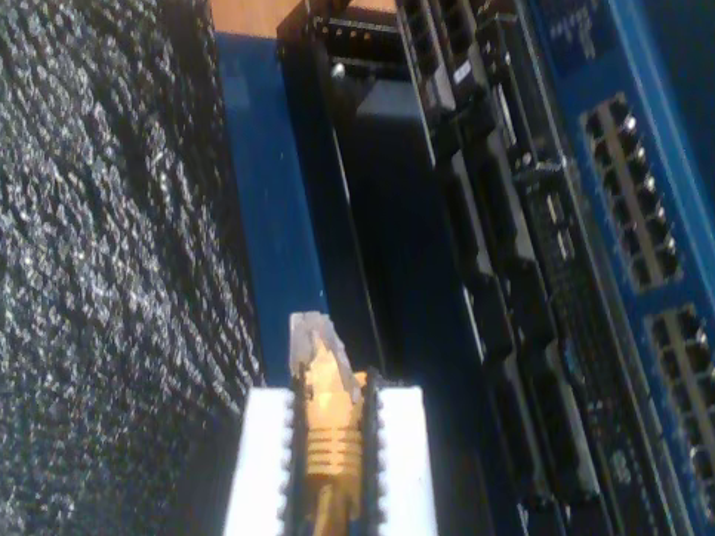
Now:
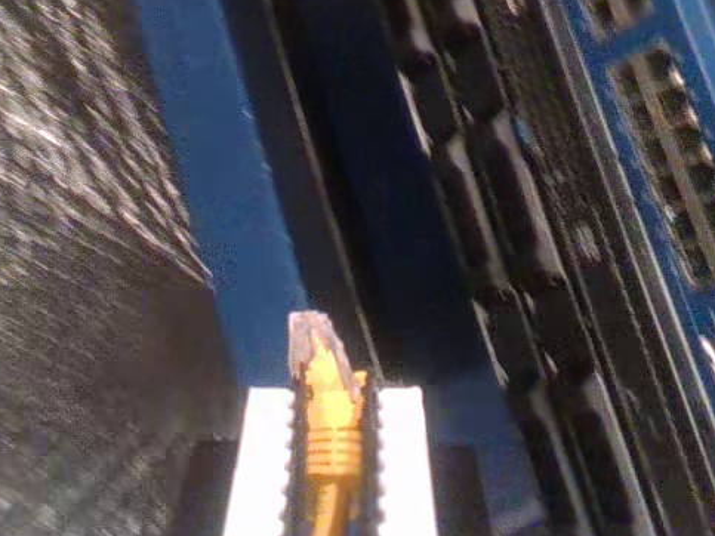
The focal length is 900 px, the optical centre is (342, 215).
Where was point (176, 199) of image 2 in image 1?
[258, 373]
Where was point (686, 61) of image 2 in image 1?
[711, 326]
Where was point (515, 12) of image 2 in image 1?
[569, 258]
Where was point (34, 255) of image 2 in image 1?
[137, 418]
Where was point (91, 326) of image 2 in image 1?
[176, 486]
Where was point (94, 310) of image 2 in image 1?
[180, 471]
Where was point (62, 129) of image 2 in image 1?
[172, 307]
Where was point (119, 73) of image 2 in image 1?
[221, 259]
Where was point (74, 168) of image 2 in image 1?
[178, 341]
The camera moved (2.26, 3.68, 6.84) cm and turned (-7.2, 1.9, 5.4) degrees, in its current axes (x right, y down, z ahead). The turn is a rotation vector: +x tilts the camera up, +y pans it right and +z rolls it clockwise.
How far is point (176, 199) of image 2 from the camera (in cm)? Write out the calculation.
Same point in image 1: (258, 373)
Lens distortion: small
With the camera's turn undone = (258, 373) rotated by (7.2, -1.9, -5.4) degrees = (239, 267)
Disparity in y = 267 − 199 = 68 px
Pixels from centre = 267 − 215 = 52 px
Depth = (focal length × move down − pixels from centre × move ahead) / disparity = (900 × 3.68 − 52 × 6.84) / 68 = (3312 − 355.68) / 68 = 2956.32 / 68 = 43.5 cm
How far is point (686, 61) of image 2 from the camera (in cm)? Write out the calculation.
Same point in image 1: (711, 326)
Lens distortion: small
With the camera's turn undone = (711, 326) rotated by (7.2, -1.9, -5.4) degrees = (678, 179)
Disparity in y = 179 − 61 = 118 px
Pixels from centre = 179 − 215 = -36 px
Depth = (focal length × move down − pixels from centre × move ahead) / disparity = (900 × 3.68 − (-36) × 6.84) / 118 = (3312 − (-246.24)) / 118 = 3558.24 / 118 = 30.2 cm
